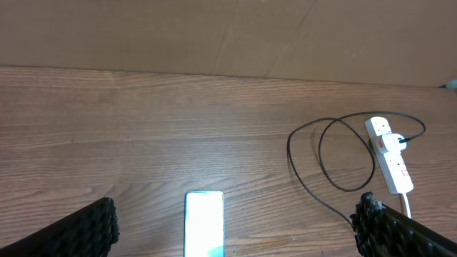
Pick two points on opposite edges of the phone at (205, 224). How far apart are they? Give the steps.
Actual span ≈ 7.5 cm
Endpoints: (185, 224), (223, 224)
Span in pixels = 223 - 185 = 38 px
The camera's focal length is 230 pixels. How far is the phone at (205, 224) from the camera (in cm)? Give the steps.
Distance from the camera = focal length · actual span / span in pixels = 230 · 7.5 / 38 = 45.4 cm
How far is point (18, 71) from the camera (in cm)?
46.6
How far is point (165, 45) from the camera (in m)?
0.47
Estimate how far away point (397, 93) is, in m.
0.75
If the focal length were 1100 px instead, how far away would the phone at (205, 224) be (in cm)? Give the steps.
Distance from the camera = focal length · actual span / span in pixels = 1100 · 7.5 / 38 = 217.1 cm
